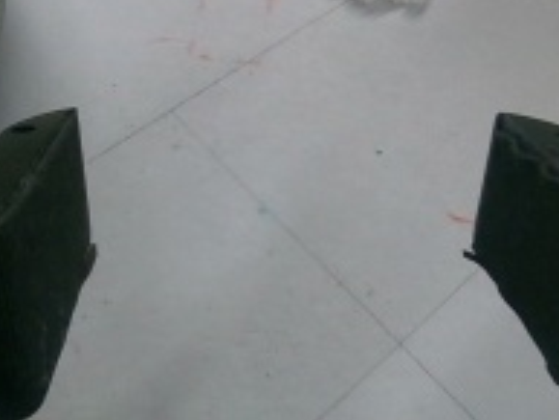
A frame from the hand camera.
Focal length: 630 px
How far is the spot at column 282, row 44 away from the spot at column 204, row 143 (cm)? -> 4.6 cm
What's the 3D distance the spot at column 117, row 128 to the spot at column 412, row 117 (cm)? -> 8.9 cm
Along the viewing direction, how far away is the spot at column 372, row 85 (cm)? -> 19.9 cm
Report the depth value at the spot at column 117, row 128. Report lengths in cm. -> 18.3 cm
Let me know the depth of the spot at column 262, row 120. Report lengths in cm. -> 18.9 cm
